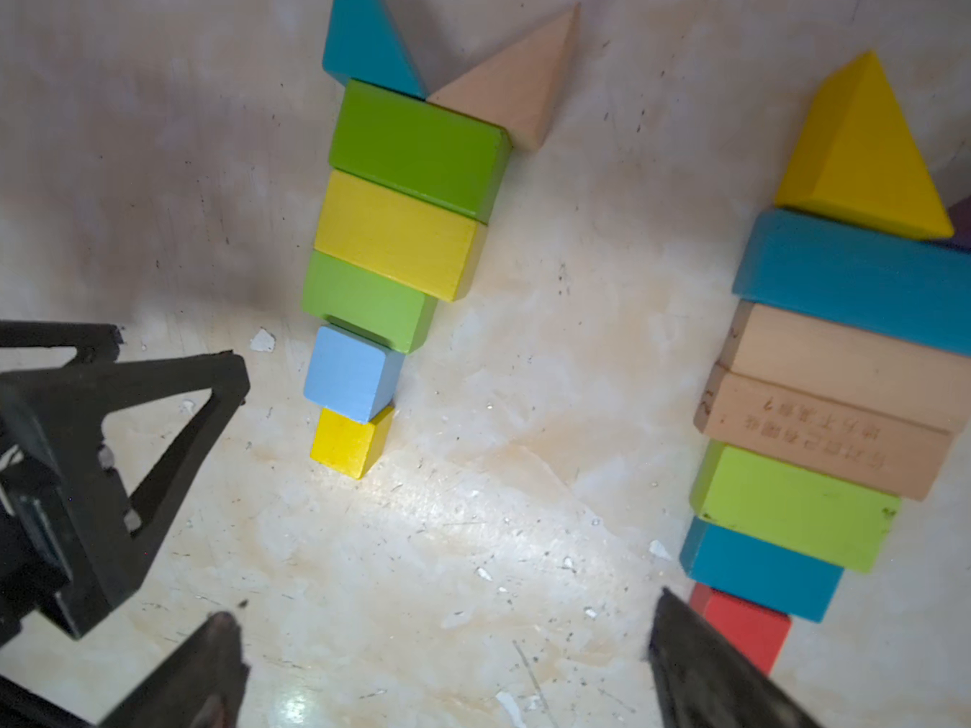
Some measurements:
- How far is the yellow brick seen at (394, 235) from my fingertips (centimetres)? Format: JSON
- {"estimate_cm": 13.0}
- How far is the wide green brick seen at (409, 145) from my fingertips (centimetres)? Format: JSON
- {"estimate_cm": 14.8}
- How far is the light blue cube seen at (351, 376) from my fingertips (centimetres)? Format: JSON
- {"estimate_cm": 11.6}
